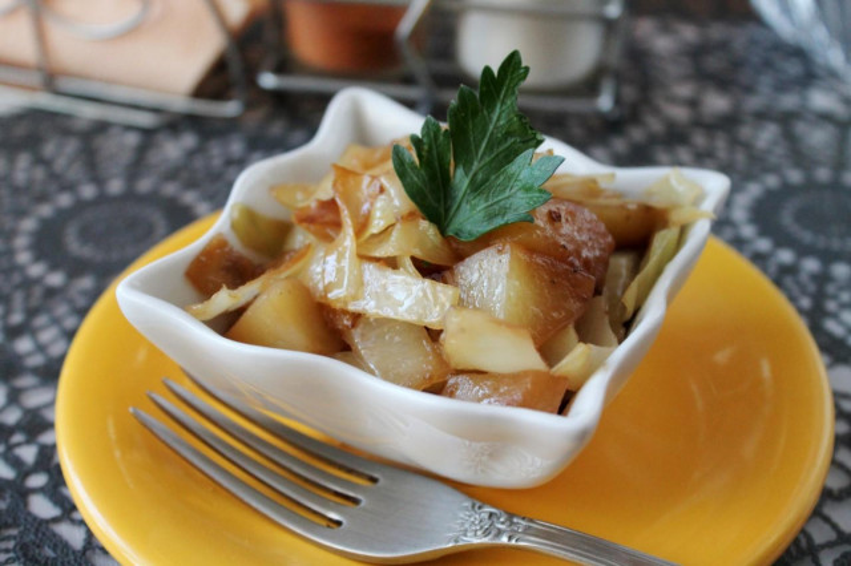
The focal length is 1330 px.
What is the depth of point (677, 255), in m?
0.302
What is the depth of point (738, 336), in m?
0.336
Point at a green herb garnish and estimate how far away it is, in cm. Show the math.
Pixel: (478, 160)
Edges: (443, 234), (519, 53)
Span in pixels = √((519 − 443)² + (234 − 53)²) = 196 px
Real span ≈ 4.4 cm
Distance from the camera = focal length × real span ÷ span in pixels = 1330 × 4.4 ÷ 196 = 29.9 cm
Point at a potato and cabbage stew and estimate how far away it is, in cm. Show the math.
Pixel: (446, 279)
Edges: (186, 275), (657, 275)
Span in pixels = 657 − 186 = 471 px
Real span ≈ 10.4 cm
Distance from the camera = focal length × real span ÷ span in pixels = 1330 × 10.4 ÷ 471 = 29.4 cm
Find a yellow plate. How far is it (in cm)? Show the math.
Pixel: (630, 484)
Edges: (61, 463), (833, 425)
Span in pixels = √((833 − 61)² + (463 − 425)²) = 773 px
Real span ≈ 17.4 cm
Distance from the camera = focal length × real span ÷ span in pixels = 1330 × 17.4 ÷ 773 = 29.9 cm
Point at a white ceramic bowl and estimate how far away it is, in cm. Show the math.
Pixel: (362, 392)
Edges: (117, 291), (633, 366)
Span in pixels = √((633 − 117)² + (366 − 291)²) = 521 px
Real span ≈ 10.9 cm
Distance from the camera = focal length × real span ÷ span in pixels = 1330 × 10.9 ÷ 521 = 27.8 cm
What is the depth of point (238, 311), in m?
0.301
